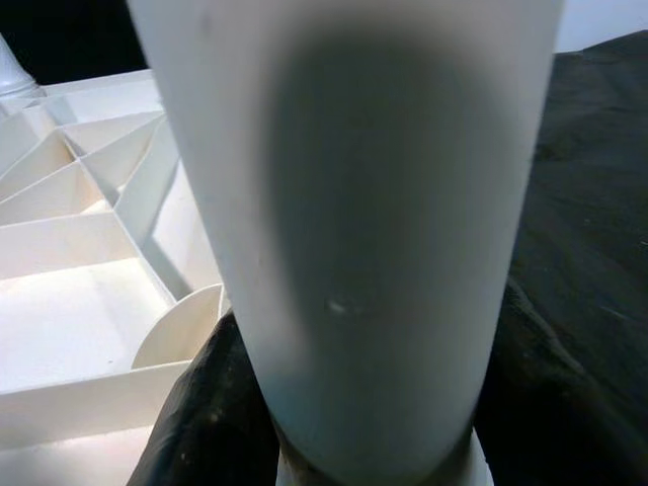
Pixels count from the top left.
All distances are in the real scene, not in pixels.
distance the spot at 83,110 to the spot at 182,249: 10.4in.
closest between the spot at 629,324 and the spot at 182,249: The spot at 629,324.
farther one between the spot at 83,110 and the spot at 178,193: The spot at 83,110.
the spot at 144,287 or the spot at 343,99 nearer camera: The spot at 343,99.
